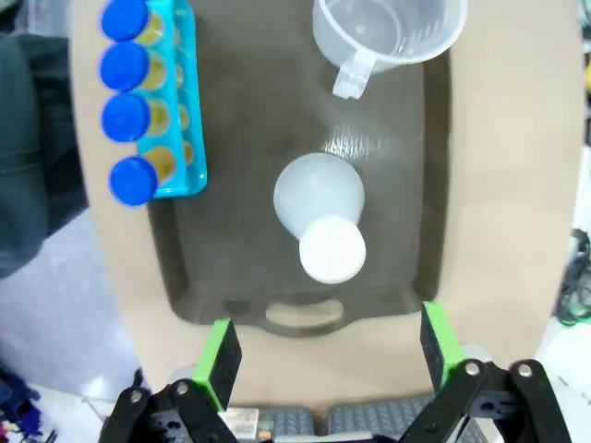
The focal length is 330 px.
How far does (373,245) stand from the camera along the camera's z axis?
1.117ft

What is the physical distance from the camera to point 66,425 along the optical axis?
1873 mm

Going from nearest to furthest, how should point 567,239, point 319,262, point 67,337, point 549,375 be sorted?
point 319,262
point 567,239
point 549,375
point 67,337

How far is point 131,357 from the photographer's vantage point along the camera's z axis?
61.27 inches

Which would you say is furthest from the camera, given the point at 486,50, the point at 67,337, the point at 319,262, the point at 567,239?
the point at 67,337

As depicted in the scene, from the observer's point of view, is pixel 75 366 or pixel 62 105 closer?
pixel 62 105

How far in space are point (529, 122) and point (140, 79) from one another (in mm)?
374

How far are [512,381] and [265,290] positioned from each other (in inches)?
11.76

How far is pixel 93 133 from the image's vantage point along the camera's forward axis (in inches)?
11.85

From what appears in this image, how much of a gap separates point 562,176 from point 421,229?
20.7cm

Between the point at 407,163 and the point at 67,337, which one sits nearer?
the point at 407,163

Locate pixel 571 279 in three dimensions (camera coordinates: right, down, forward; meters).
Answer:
(0.536, 0.102, 0.495)

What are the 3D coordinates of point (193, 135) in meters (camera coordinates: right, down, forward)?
(-0.089, -0.079, 0.271)

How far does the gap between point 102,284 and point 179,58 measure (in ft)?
4.911

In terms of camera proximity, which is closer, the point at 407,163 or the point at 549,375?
the point at 407,163

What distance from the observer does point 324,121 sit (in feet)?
0.973

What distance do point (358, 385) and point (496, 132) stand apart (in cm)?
35.8

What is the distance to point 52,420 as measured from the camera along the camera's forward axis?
1883mm

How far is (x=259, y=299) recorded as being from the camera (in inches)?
14.30

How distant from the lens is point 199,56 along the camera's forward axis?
27.3 centimetres

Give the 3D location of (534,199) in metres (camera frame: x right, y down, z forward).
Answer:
(0.279, -0.032, 0.327)

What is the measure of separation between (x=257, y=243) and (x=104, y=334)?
1627mm

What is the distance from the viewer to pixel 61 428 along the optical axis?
190.5 cm
